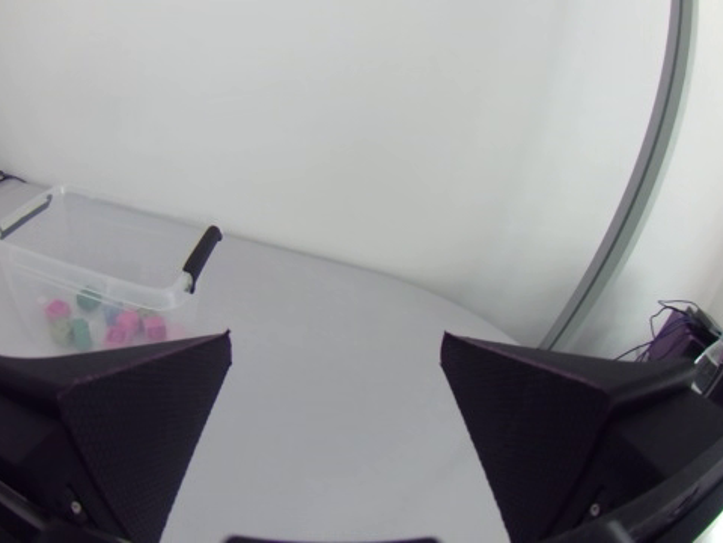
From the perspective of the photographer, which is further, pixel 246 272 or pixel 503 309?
pixel 503 309

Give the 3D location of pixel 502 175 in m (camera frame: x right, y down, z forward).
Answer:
(0.322, -0.212, 0.710)

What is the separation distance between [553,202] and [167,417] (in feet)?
2.901

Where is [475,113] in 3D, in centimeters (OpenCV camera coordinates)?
(24.3, -32.6, 63.8)

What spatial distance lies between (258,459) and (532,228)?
2.533 feet

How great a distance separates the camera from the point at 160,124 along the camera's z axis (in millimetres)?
602

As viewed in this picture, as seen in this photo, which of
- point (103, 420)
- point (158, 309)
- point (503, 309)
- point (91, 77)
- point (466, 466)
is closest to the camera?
point (103, 420)

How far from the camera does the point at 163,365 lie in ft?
0.204

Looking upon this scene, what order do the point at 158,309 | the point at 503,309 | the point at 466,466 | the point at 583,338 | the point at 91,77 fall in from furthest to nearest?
the point at 583,338 → the point at 503,309 → the point at 91,77 → the point at 466,466 → the point at 158,309

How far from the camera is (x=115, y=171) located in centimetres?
64.1

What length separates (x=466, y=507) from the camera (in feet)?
1.130

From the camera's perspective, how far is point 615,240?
547mm

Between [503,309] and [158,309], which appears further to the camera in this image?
[503,309]

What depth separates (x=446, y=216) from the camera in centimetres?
75.5

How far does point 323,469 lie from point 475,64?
74.7cm

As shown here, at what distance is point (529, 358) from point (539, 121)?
30.44 inches

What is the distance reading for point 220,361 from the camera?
0.091m

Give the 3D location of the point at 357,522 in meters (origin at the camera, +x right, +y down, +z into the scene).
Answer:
(0.001, 0.275, 0.301)

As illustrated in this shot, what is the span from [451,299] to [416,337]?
27.7cm

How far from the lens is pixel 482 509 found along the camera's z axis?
13.57 inches

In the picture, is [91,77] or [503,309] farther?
[503,309]

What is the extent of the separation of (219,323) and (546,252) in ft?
2.597

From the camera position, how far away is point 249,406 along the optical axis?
1.290ft
